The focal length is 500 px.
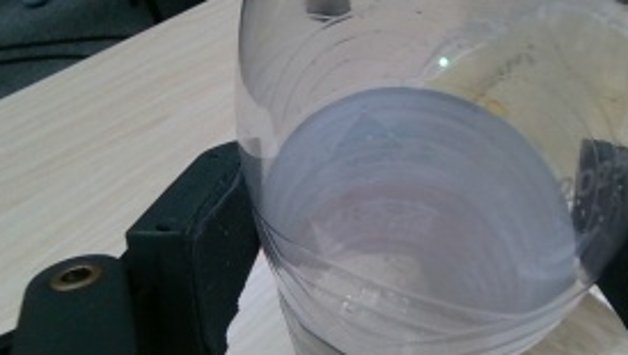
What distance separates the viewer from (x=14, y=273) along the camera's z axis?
37.2 centimetres

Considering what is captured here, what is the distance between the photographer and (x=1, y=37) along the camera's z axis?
4.917 feet

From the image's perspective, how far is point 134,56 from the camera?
49.2 cm

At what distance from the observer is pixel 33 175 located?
42.0 cm

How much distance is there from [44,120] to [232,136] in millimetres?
162

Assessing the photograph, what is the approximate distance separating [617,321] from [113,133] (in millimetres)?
393

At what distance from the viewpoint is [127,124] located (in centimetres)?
44.3

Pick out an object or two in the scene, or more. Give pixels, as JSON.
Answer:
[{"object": "bottle", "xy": [443, 159]}]

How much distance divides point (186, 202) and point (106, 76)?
44.3cm

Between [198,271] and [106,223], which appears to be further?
[106,223]

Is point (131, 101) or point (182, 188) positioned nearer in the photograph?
point (182, 188)

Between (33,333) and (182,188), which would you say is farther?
(182,188)

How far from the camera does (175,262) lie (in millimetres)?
73

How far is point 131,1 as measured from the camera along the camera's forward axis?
5.044ft

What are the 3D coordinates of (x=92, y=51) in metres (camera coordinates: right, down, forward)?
(-0.605, -0.351, 1.445)

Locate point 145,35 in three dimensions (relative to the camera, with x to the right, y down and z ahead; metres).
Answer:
(-0.164, -0.141, 0.509)

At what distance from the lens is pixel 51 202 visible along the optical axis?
0.404 metres

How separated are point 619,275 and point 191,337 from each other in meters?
0.072
